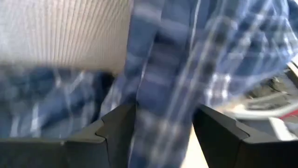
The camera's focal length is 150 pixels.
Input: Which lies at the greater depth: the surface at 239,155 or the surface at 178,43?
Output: the surface at 178,43
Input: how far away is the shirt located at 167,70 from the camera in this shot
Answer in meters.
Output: 0.101 m
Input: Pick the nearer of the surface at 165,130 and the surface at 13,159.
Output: the surface at 13,159
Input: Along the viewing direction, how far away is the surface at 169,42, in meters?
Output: 0.098 m
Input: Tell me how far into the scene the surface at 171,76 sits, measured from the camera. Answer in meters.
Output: 0.101 m
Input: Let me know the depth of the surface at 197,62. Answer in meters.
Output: 0.098 m
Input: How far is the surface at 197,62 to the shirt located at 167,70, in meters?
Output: 0.020 m
